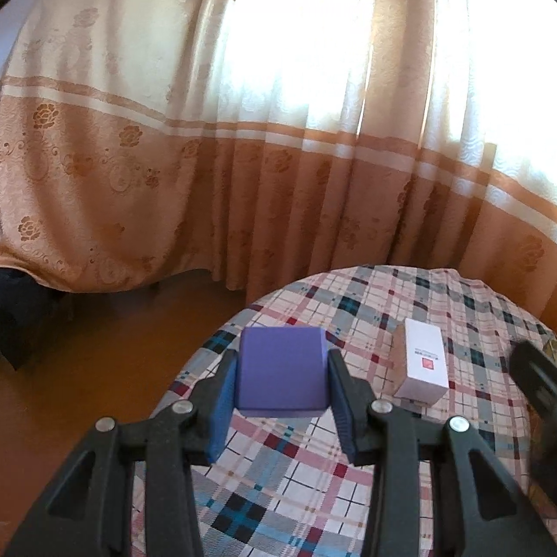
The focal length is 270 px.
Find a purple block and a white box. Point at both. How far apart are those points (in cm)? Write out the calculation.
Purple block: pixel (282, 364), depth ≈ 10.8 cm
White box: pixel (417, 356), depth ≈ 19.2 cm
Offset in the image plane ≈ 11.3 cm
Depth offset = 19.2 - 10.8 = 8.4 cm
Distance = √(offset in the image plane² + depth offset²) = √(11.3² + 8.4²) = 14.1 cm
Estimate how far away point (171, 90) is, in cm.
71.3
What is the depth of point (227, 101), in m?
0.804
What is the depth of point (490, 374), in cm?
20.8
